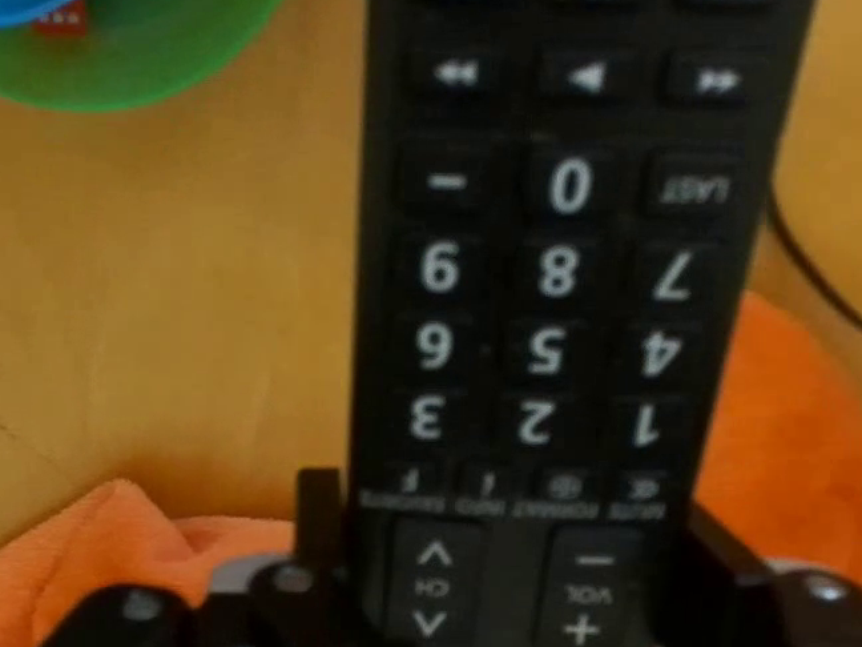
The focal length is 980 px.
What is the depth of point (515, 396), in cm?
12.7
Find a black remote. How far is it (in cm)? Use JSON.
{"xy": [584, 69], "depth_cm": 10.9}
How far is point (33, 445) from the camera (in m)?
0.35
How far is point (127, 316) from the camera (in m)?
0.33
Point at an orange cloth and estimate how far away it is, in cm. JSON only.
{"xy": [804, 475], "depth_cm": 33.4}
